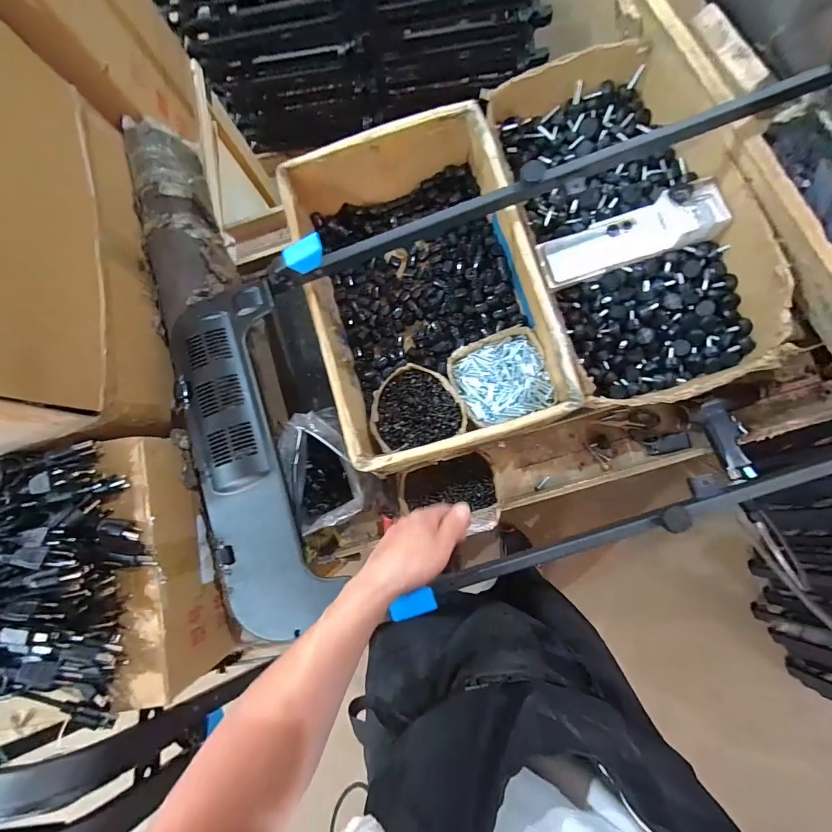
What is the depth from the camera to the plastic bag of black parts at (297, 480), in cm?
65.5
